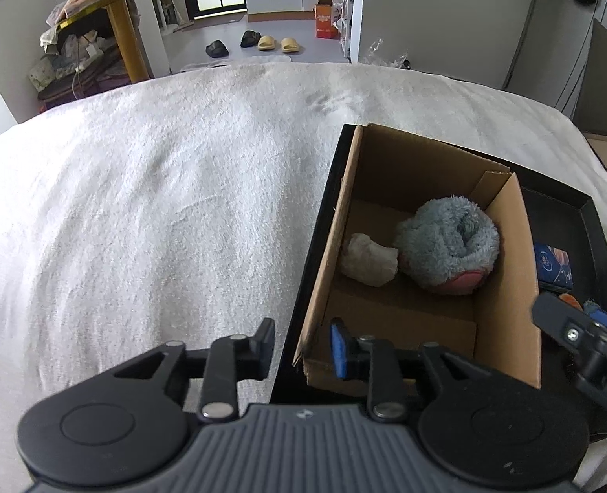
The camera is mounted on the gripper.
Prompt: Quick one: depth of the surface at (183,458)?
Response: 4.2 centimeters

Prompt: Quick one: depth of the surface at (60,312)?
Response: 23.2 centimeters

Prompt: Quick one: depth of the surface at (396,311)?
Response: 22.0 centimeters

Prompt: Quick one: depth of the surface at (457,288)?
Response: 19.5 centimeters

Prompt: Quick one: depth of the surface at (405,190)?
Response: 24.9 centimeters

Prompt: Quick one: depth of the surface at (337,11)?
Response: 132.8 centimeters

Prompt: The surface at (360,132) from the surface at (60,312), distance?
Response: 34.7 centimeters

